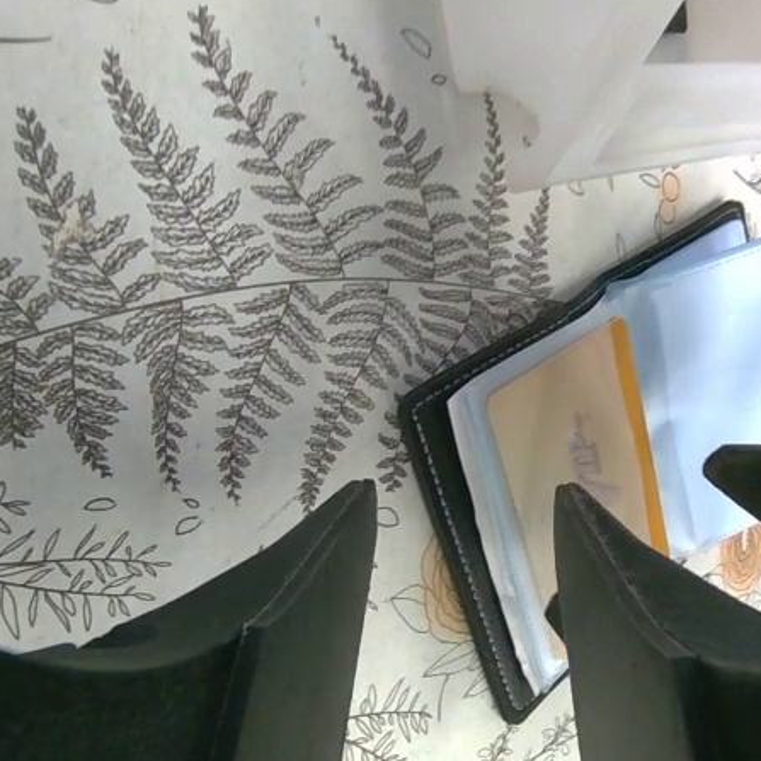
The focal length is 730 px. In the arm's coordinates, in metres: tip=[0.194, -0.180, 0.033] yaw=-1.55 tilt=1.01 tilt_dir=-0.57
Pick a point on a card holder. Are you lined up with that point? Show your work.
Card holder: pixel (426, 423)
Where the gripper would land if it went straight down: (384, 476)
Error right in the picture ≈ 0.007 m
Error up in the picture ≈ 0.013 m
Picture right, in the arm's axes = (cos(yaw), sin(yaw)) = (cos(-1.55), sin(-1.55)) = (0.021, -1.000)
Picture up, in the arm's axes = (-sin(yaw), cos(yaw)) = (1.000, 0.021)
Move = error right × picture right + error up × picture up = 0.007 × (0.021, -1.000) + 0.013 × (1.000, 0.021) = (0.013, -0.007) m
Goal = tip + move = (0.194, -0.180) + (0.013, -0.007) = (0.207, -0.187) m
Length of the move = √(0.013² + (-0.007)²) = 0.015 m
Lined up (within 0.02 m)? 0.015 < 0.02, so yes
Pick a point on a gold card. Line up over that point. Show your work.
Gold card: pixel (566, 414)
Where the gripper would land if it went straight down: (384, 476)
Error right in the picture ≈ 0.048 m
Error up in the picture ≈ 0.012 m
Picture right, in the arm's axes = (cos(yaw), sin(yaw)) = (cos(-1.55), sin(-1.55)) = (0.021, -1.000)
Picture up, in the arm's axes = (-sin(yaw), cos(yaw)) = (1.000, 0.021)
Move = error right × picture right + error up × picture up = 0.048 × (0.021, -1.000) + 0.012 × (1.000, 0.021) = (0.013, -0.048) m
Goal = tip + move = (0.194, -0.180) + (0.013, -0.048) = (0.207, -0.228) m
Length of the move = √(0.013² + (-0.048)²) = 0.050 m
Lined up before the move (within 0.02 m)? 0.050 ≥ 0.02, so no
